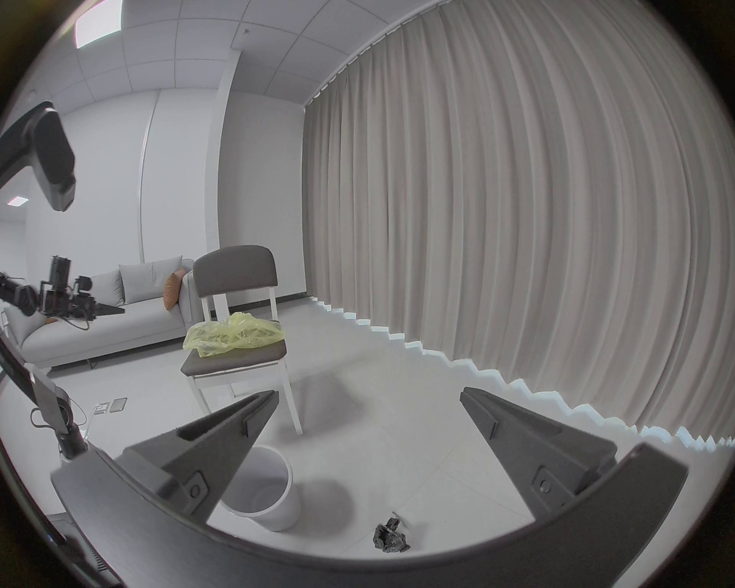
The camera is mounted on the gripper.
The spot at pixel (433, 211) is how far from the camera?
3.9 feet
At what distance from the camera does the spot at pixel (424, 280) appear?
4.6 feet
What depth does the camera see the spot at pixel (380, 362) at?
4.3 feet
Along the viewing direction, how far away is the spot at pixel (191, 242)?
4.6 feet
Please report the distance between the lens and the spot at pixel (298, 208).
8.3 feet
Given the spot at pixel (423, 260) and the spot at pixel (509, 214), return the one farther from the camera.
the spot at pixel (423, 260)
